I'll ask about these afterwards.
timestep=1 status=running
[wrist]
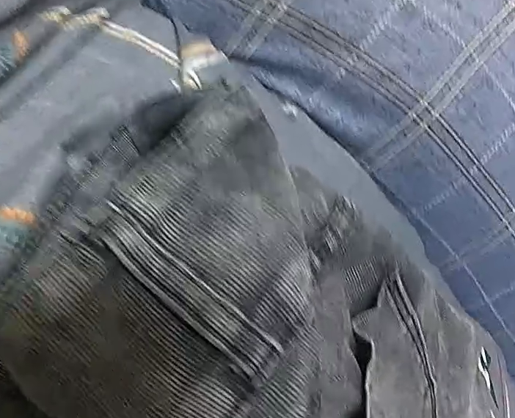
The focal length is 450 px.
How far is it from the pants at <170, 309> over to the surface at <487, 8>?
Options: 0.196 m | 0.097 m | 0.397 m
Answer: 0.397 m
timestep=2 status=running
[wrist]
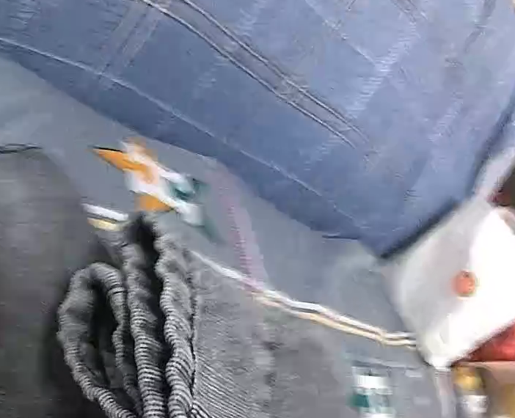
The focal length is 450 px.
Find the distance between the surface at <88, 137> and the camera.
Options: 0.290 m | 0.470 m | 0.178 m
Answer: 0.290 m
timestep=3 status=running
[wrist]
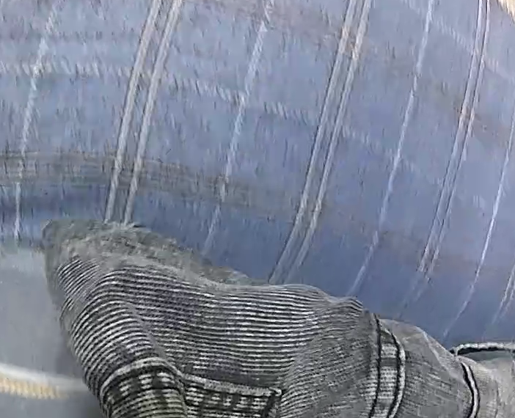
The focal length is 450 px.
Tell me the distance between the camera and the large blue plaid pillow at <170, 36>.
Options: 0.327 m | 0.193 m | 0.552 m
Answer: 0.327 m
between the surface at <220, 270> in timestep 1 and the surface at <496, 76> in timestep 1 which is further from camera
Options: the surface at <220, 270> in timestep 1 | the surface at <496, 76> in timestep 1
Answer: the surface at <496, 76> in timestep 1
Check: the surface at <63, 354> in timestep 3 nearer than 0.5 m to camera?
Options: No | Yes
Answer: Yes
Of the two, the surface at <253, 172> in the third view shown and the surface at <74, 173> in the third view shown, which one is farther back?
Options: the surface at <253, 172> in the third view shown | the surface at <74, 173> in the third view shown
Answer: the surface at <253, 172> in the third view shown
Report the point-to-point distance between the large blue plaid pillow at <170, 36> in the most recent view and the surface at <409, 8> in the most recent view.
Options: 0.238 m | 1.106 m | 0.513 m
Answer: 0.238 m
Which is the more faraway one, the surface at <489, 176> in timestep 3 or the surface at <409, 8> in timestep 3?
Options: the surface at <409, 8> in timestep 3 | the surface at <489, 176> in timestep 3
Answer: the surface at <489, 176> in timestep 3
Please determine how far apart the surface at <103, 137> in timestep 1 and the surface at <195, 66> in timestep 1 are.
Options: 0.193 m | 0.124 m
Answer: 0.124 m
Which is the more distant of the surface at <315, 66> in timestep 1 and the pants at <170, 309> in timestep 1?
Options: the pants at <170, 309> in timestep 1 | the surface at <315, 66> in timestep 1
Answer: the surface at <315, 66> in timestep 1
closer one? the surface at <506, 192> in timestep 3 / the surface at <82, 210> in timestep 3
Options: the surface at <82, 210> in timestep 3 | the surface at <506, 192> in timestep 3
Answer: the surface at <82, 210> in timestep 3
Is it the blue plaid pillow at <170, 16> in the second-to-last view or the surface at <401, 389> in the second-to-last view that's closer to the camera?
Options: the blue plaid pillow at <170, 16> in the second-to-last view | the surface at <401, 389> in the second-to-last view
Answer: the blue plaid pillow at <170, 16> in the second-to-last view
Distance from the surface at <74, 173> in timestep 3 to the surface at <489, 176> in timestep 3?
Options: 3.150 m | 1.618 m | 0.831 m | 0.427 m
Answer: 0.427 m
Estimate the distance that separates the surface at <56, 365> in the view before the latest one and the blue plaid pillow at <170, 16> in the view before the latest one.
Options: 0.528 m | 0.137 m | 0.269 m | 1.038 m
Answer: 0.269 m
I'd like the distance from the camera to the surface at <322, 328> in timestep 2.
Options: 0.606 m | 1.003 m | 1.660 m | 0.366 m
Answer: 0.366 m
